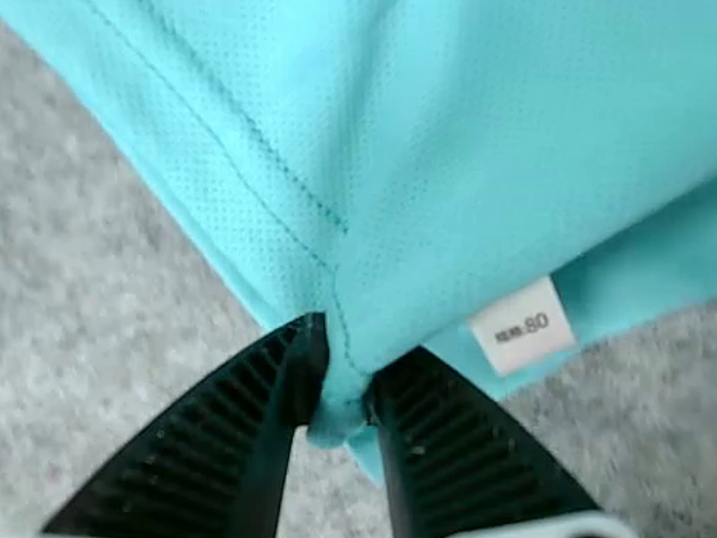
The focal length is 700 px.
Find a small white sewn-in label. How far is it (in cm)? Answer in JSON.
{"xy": [523, 328], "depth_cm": 12.1}
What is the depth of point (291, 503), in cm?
14.9
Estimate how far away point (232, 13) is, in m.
0.120
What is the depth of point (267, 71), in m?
0.122
